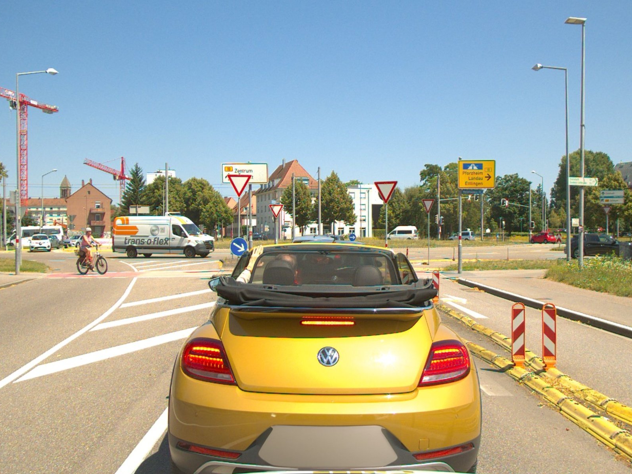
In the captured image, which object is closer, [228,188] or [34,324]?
[34,324]

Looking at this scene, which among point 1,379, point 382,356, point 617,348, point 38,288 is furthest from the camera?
point 38,288

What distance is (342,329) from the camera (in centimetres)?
344

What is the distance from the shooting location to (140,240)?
4200cm

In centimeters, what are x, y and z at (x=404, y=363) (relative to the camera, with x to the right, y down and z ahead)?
(46, 62, 330)

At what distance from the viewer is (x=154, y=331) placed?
33.5 ft

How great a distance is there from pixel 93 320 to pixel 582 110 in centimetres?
1654

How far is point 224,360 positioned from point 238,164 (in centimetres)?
2242

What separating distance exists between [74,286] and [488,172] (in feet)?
52.6

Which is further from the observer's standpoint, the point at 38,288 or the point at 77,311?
the point at 38,288

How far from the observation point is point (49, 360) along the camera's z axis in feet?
26.4

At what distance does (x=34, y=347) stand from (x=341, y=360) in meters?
7.50

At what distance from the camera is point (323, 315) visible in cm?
334

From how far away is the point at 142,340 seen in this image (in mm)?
9407

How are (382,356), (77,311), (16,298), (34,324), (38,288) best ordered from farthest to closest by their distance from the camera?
(38,288) → (16,298) → (77,311) → (34,324) → (382,356)

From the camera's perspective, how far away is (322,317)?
3358mm

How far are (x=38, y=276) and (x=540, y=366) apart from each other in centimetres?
2454

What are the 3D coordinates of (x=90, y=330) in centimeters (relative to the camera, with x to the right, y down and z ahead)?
(-377, 148, 1074)

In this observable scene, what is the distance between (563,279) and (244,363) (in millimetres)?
17726

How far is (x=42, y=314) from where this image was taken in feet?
43.5

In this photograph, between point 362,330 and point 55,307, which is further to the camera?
point 55,307

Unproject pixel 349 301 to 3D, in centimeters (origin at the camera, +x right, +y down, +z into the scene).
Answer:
(19, 34, 360)

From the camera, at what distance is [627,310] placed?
12.1 m
